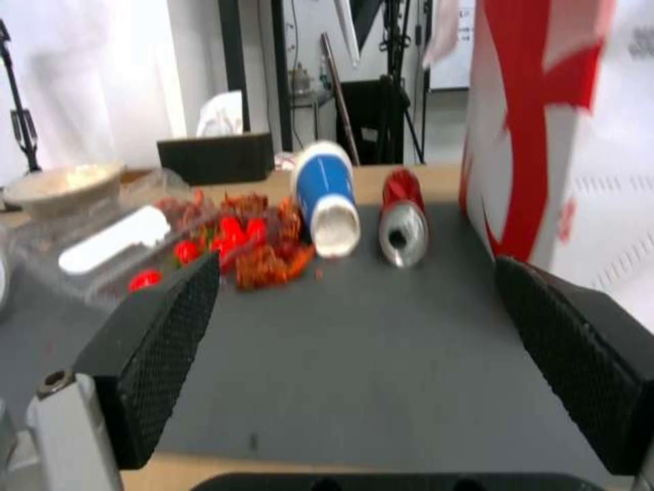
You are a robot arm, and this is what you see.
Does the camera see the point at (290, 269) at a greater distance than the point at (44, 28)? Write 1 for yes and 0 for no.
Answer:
0
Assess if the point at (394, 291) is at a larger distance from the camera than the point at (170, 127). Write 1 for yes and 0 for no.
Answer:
0
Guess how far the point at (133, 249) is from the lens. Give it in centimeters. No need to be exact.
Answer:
roughly 39cm
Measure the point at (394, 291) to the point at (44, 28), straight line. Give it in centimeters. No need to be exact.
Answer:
roughly 95cm
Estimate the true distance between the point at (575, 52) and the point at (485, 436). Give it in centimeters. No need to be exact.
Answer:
roughly 18cm
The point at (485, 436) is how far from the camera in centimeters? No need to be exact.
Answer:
roughly 20cm
